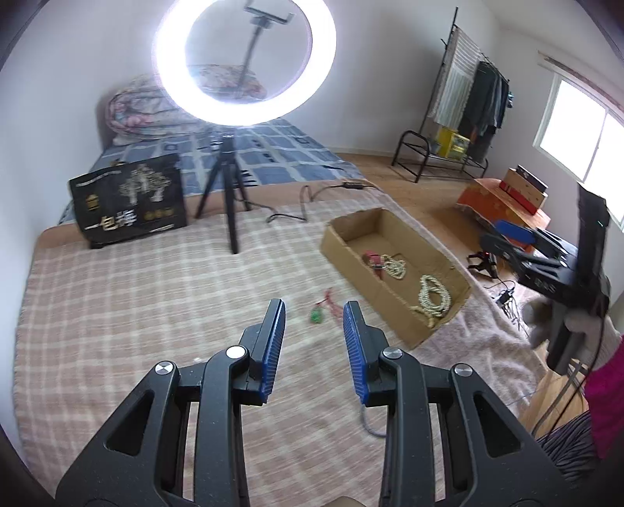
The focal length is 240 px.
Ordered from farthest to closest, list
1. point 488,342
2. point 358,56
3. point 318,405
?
1. point 358,56
2. point 488,342
3. point 318,405

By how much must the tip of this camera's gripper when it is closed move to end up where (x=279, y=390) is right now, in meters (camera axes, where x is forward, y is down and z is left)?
(0.116, 0.136, 0.040)

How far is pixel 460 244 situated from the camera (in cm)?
122.0

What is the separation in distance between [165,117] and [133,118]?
14.7 centimetres

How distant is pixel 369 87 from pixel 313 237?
1725 mm

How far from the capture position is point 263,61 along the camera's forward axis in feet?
3.79

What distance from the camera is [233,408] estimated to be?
5.4 centimetres

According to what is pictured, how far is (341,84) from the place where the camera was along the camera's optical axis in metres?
1.48

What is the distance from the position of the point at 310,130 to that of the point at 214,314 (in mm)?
1674

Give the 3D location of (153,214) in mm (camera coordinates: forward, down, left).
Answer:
(368, -58, 291)

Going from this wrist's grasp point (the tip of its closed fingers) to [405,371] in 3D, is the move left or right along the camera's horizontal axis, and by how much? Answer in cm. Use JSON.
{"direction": "right", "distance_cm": 3.0}

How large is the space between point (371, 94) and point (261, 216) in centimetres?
173.7

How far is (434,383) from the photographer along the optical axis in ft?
0.20

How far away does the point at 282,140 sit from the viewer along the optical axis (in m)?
0.97

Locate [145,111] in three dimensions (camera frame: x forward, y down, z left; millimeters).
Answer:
(692, -554, 691)

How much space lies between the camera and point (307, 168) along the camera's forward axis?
0.77 meters

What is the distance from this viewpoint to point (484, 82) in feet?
4.48

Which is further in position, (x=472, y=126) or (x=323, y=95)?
(x=472, y=126)

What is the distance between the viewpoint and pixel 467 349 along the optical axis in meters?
0.32

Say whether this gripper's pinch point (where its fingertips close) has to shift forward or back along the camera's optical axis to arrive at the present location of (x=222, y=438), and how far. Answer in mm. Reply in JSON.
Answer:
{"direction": "back", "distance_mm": 89}

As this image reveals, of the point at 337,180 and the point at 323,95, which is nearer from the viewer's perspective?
the point at 337,180

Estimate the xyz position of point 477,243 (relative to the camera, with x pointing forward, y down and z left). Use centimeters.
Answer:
(128.9, -1.7, -105.8)

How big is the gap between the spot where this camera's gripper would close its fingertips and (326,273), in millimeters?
279

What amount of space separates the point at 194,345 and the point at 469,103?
8.248 ft

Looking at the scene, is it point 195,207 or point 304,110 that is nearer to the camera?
point 195,207

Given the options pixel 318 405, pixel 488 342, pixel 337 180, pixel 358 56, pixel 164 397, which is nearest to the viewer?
pixel 164 397

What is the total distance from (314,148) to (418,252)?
0.69 metres
